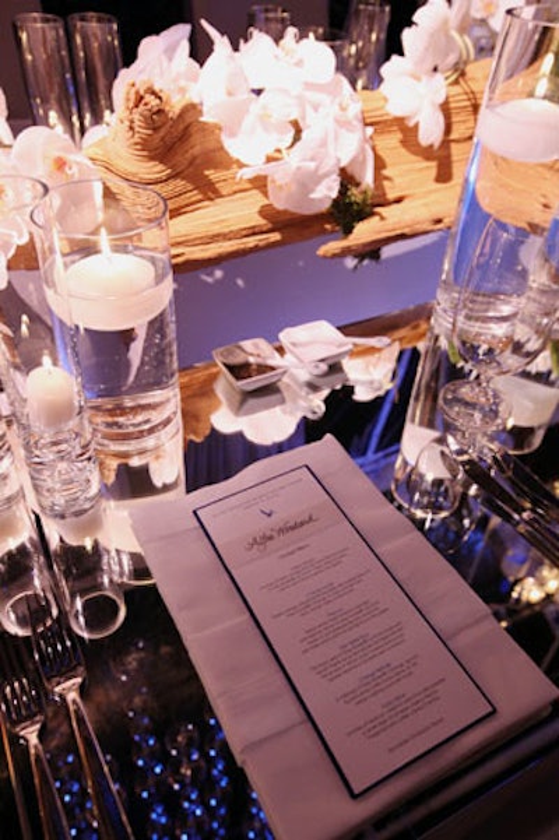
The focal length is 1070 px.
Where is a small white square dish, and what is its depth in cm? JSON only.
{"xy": [316, 343], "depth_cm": 93.7}
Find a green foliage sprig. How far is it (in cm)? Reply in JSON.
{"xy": [354, 213], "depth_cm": 102.5}
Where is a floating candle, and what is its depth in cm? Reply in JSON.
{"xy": [115, 291], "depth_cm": 77.9}
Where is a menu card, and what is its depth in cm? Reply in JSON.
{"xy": [340, 628], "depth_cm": 68.0}
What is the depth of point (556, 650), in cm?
70.3
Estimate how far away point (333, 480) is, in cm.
78.0
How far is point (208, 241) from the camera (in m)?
0.972
